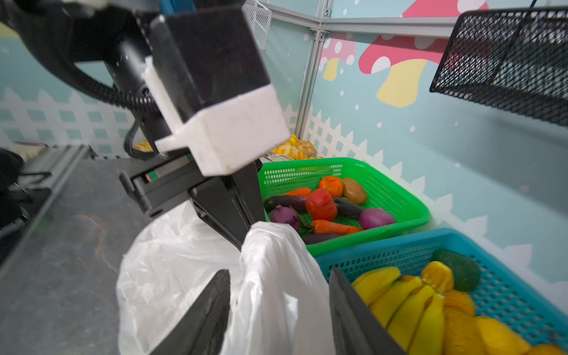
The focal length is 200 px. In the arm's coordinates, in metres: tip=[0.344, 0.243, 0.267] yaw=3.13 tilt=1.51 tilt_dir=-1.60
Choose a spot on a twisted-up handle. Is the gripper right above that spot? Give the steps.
Twisted-up handle: pixel (270, 252)
Spot straight below the gripper: below the image
Gap right in the image ≈ -0.003 m
Gap up in the image ≈ 0.020 m
Image right, in the arm's axes = (cos(yaw), sin(yaw)) = (cos(3.13), sin(3.13)) = (-1.000, 0.012)
Image up, in the arm's axes = (-sin(yaw), cos(yaw)) = (-0.012, -1.000)
Move = gap right × image right + gap up × image up = -0.003 × (-1.000, 0.012) + 0.020 × (-0.012, -1.000) = (0.003, -0.020) m
Target = tip + move = (0.344, 0.243) + (0.003, -0.020) = (0.347, 0.223) m
Length of the move = √(0.003² + (-0.020)²) = 0.02022 m
Lined up (within 0.02 m)? 0.02022 ≥ 0.02, so no
